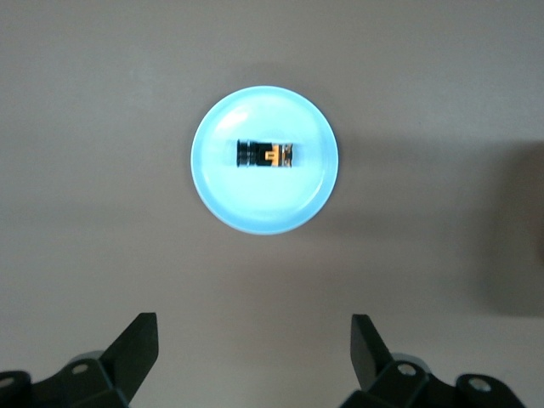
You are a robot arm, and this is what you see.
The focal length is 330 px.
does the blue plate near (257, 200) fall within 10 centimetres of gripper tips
No.

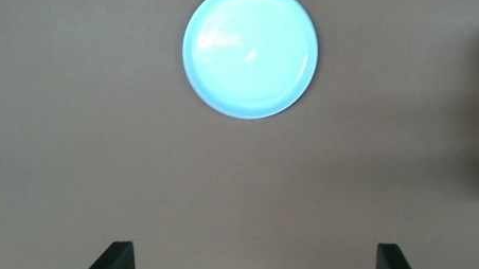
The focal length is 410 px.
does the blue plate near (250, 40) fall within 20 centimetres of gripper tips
No.

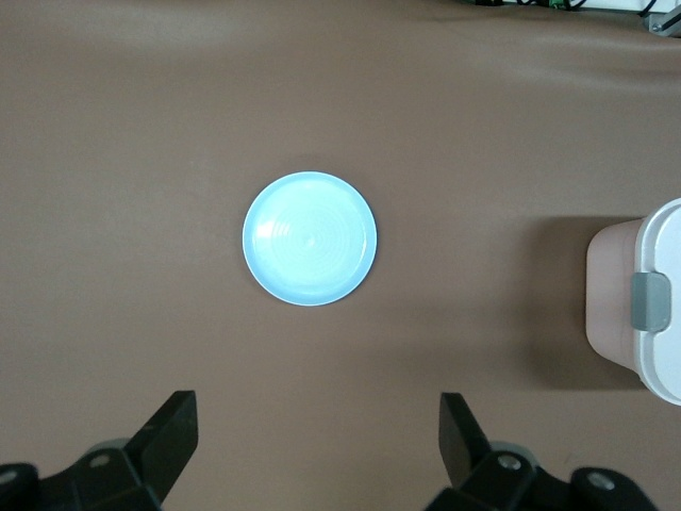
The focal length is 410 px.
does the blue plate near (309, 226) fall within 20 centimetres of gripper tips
No.

